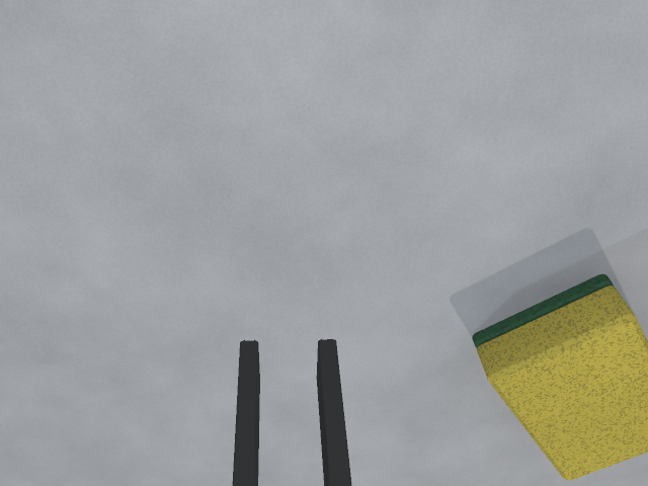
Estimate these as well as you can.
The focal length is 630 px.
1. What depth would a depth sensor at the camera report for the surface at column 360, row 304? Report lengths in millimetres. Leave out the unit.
252
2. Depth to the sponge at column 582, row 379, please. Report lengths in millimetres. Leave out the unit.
250
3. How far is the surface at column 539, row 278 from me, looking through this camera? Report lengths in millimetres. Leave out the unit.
252
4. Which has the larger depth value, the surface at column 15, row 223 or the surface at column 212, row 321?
surface at column 212, row 321
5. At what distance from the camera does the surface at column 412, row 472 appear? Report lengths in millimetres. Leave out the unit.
324
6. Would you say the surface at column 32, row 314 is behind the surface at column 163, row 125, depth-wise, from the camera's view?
Yes
